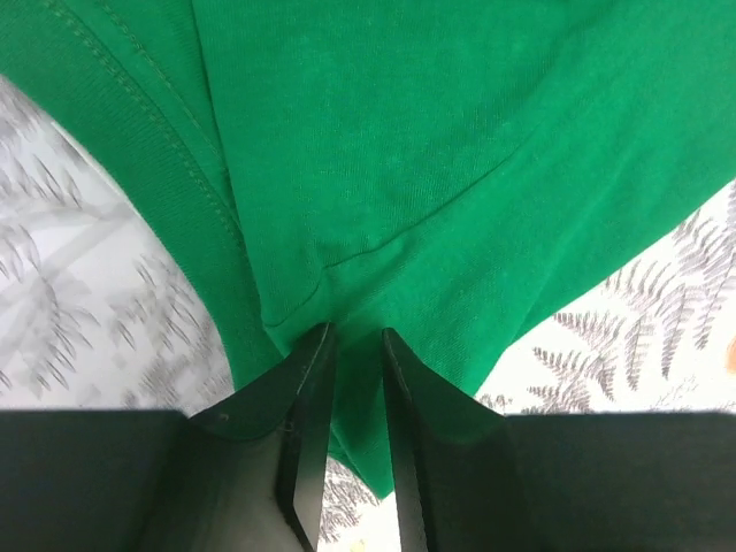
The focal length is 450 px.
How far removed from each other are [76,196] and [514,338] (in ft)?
0.481

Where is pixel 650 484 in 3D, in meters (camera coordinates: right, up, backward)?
(0.020, -0.014, -0.030)

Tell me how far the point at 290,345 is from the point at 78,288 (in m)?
0.060

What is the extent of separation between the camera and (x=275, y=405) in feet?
0.270

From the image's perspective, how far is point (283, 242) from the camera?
0.125m

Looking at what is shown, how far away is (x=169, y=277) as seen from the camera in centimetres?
12.9

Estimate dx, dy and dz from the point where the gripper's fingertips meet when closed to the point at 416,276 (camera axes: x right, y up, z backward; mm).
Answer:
(19, 19, 9)

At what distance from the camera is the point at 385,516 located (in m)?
0.204

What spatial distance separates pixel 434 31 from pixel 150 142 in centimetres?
7.8

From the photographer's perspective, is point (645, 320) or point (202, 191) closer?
point (202, 191)

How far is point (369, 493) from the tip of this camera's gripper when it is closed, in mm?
87

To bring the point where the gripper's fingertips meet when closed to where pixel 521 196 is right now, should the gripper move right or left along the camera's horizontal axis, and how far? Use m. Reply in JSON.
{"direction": "right", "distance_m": 0.053}

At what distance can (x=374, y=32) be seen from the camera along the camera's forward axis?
0.372ft

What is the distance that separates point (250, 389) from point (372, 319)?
0.056 meters

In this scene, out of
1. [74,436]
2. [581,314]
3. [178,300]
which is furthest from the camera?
[581,314]

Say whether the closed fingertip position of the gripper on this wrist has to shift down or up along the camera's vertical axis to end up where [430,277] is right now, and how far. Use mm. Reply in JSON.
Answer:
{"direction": "up", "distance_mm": 19}

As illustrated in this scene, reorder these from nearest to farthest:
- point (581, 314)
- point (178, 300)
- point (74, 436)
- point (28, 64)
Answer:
point (74, 436) → point (28, 64) → point (178, 300) → point (581, 314)

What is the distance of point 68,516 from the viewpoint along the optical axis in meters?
0.029

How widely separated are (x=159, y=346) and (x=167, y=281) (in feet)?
0.073

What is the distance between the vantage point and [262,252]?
0.408 feet

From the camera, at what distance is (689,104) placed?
0.490 ft

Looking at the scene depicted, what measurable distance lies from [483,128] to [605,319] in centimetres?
10.7

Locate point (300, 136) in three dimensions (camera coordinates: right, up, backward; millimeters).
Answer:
(-15, 38, -119)

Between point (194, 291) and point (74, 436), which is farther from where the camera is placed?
point (194, 291)

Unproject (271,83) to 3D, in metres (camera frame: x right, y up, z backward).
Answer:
(-0.022, 0.049, -0.111)

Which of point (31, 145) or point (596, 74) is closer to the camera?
point (31, 145)

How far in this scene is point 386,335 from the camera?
0.431 feet
